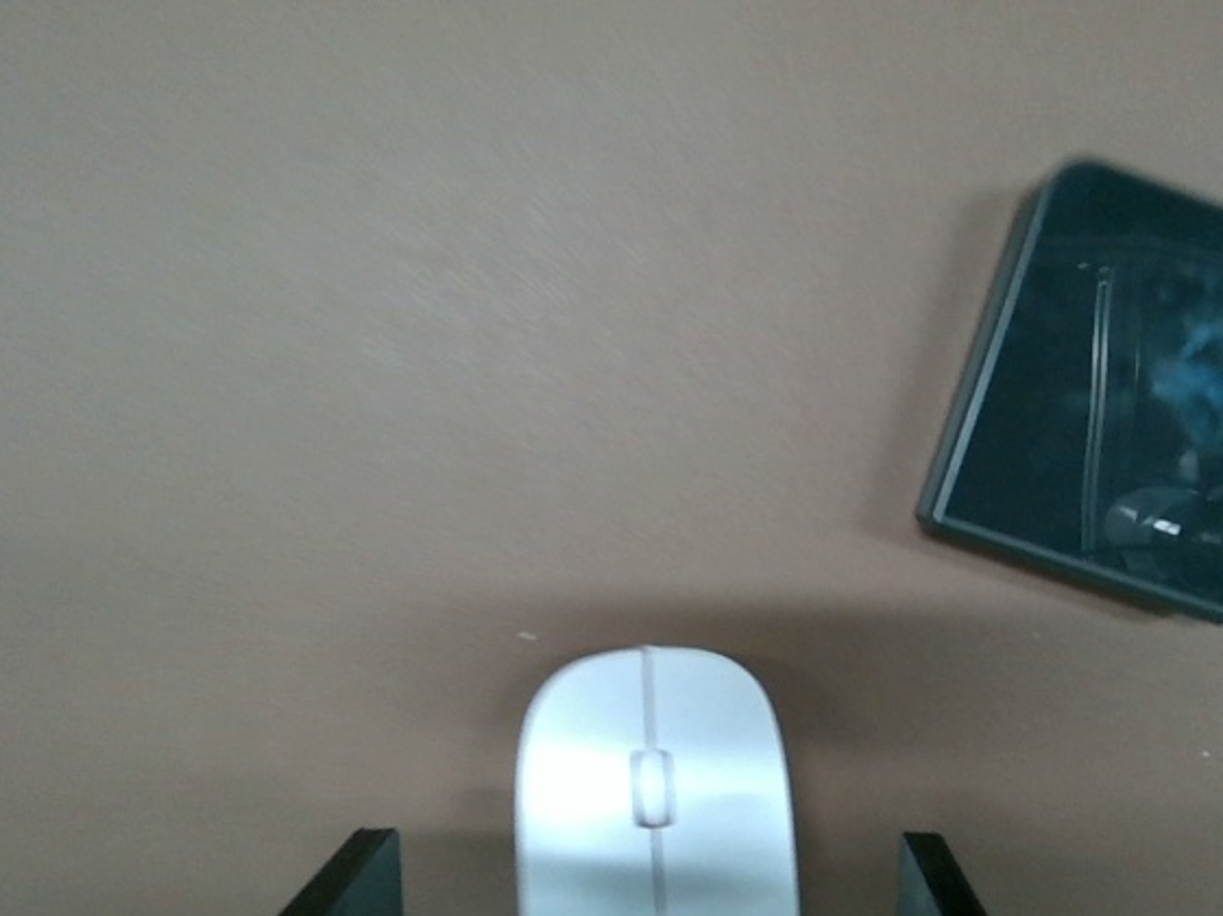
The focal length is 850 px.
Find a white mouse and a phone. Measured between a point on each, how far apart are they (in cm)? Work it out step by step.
White mouse: at (657, 851), depth ≈ 16.2 cm
Phone: at (1141, 419), depth ≈ 17.0 cm
Difference in the image plane ≈ 12.9 cm
Depth difference = 17.0 − 16.2 = 0.8 cm
Straight-line distance = √(difference in the image plane² + depth difference²) = √(12.9² + 0.8²) = 12.9 cm
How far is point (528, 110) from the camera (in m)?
0.181
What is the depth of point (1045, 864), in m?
0.199
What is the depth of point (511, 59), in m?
0.180
